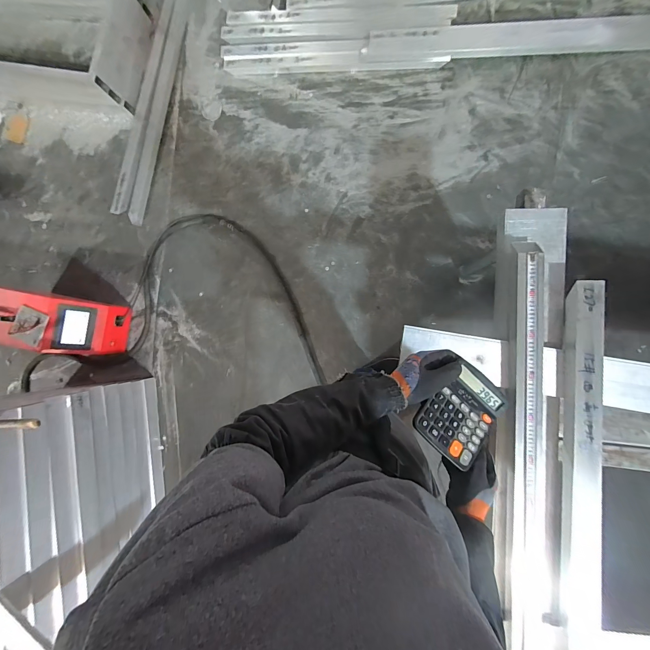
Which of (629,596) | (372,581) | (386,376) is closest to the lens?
(372,581)

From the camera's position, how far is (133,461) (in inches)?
54.65

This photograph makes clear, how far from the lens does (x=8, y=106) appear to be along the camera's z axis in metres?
1.638

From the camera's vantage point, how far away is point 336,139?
151.3cm

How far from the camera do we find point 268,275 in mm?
1523

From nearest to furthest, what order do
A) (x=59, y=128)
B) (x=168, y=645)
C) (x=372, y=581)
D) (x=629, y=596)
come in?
(x=168, y=645) → (x=372, y=581) → (x=629, y=596) → (x=59, y=128)

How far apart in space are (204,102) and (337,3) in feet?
2.706

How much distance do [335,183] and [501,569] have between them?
1.588 metres

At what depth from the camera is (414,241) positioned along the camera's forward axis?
1399 millimetres

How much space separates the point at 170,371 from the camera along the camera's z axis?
1562mm

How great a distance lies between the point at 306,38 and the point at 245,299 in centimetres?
133.6

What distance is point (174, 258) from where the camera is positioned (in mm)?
1566

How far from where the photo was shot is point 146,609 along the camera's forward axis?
0.149m

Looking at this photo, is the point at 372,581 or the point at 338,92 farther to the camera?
the point at 338,92

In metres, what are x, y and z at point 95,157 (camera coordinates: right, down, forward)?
(-1.233, -0.903, 1.609)

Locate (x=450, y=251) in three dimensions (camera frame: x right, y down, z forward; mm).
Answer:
(597, -349, 1425)

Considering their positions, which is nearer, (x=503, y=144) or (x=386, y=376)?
(x=386, y=376)

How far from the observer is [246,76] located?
5.068ft

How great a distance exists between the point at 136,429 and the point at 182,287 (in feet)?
2.370

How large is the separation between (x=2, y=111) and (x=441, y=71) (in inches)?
92.18

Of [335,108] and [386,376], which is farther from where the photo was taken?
[335,108]

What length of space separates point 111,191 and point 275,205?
931mm

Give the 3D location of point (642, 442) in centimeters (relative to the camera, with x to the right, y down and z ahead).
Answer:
(81.9, 30.3, 77.2)
